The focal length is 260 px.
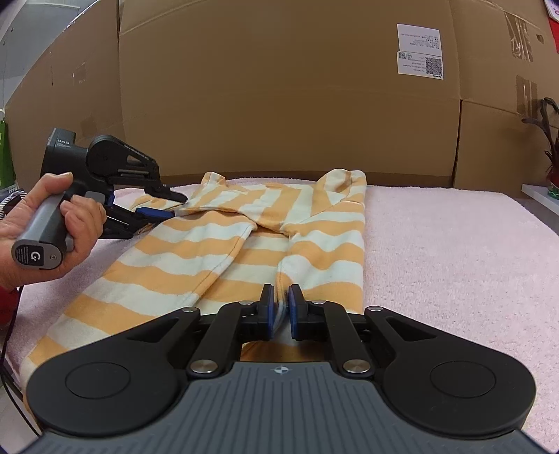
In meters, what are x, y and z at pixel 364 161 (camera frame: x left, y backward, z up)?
(-0.139, -0.411, 0.111)

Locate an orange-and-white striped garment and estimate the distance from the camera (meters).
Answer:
(266, 251), 0.218 meters

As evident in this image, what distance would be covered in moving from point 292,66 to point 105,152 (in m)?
0.31

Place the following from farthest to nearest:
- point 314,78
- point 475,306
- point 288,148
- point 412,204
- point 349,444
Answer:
1. point 288,148
2. point 314,78
3. point 412,204
4. point 475,306
5. point 349,444

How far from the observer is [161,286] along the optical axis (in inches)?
7.06

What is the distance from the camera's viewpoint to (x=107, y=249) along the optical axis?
254 millimetres

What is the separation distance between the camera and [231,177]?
48.1 cm

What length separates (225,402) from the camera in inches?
1.70

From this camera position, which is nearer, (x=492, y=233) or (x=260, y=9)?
(x=492, y=233)

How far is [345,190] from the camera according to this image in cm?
32.0

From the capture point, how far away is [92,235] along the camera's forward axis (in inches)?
6.75

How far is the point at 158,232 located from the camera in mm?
258

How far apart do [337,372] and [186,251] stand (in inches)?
7.72

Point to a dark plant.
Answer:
[552, 150]

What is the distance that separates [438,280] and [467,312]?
38mm

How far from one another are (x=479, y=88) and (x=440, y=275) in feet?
1.21

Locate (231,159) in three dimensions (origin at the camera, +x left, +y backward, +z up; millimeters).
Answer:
(92, -461, 126)

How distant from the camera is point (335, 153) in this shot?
0.42 meters

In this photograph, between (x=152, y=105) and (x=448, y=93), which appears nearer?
(x=448, y=93)
